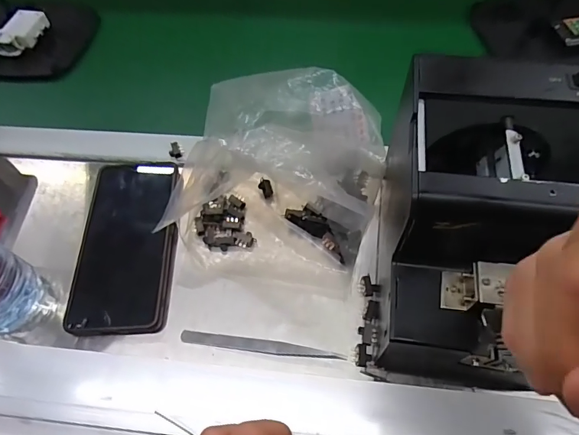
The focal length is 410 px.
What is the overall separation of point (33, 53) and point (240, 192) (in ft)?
1.168

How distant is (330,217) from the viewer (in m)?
0.377

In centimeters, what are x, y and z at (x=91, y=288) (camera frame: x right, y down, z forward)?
(-16.6, 6.0, 34.9)

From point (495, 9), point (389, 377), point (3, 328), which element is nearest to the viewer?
point (389, 377)

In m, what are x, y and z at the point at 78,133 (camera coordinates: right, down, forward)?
(-0.276, -0.110, 0.544)

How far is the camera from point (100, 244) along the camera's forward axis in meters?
0.368

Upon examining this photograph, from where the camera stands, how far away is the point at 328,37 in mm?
585

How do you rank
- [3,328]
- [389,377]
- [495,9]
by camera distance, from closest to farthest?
[389,377], [3,328], [495,9]

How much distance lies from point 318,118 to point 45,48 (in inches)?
15.57

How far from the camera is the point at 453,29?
523mm

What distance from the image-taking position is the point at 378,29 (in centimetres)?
57.3

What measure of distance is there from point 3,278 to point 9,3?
0.417m

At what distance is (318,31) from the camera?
589mm

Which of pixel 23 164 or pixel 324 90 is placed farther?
pixel 23 164

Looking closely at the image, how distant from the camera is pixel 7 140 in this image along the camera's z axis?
0.470m

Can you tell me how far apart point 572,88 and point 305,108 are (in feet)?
0.662

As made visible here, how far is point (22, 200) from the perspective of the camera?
500 mm

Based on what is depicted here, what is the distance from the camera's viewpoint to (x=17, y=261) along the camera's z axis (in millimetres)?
335

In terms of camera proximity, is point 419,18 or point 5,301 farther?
point 419,18

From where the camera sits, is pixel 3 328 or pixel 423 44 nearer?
pixel 3 328

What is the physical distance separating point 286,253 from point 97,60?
38.1 cm

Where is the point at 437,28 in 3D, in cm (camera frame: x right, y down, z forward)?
(19.1, -24.4, 53.6)

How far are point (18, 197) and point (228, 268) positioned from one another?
1.043 ft
